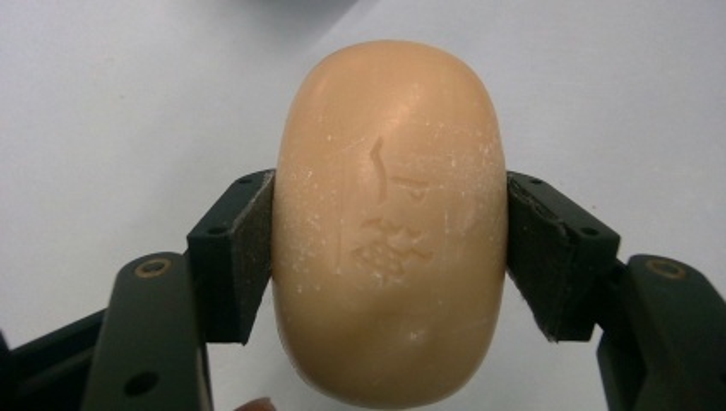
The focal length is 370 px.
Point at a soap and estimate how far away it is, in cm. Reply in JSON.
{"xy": [389, 208], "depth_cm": 7.6}
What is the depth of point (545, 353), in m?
0.176
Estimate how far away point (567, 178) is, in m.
0.189
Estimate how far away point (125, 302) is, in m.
0.062
